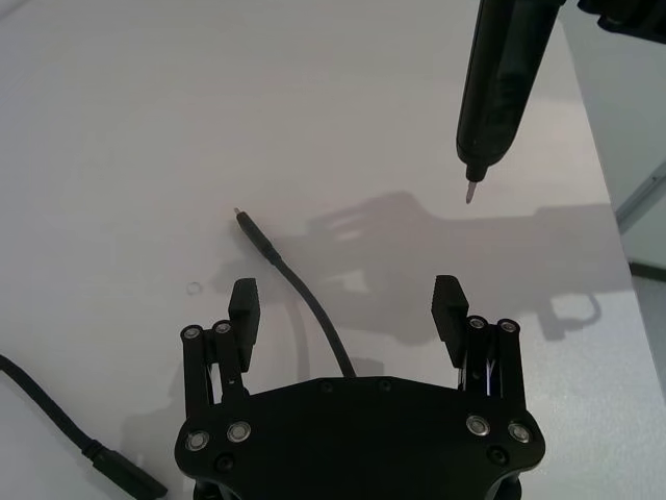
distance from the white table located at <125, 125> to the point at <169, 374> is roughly 18.2 cm
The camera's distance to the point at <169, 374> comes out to 18.4 cm.
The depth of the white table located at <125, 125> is 27.7 cm.
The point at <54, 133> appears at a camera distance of 26.9 cm.
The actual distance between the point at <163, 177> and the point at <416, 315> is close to 17.2 cm.
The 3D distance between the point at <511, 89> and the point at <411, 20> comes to 27.4 cm.
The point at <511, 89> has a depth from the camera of 16.4 cm.
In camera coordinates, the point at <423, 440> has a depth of 10.2 cm.
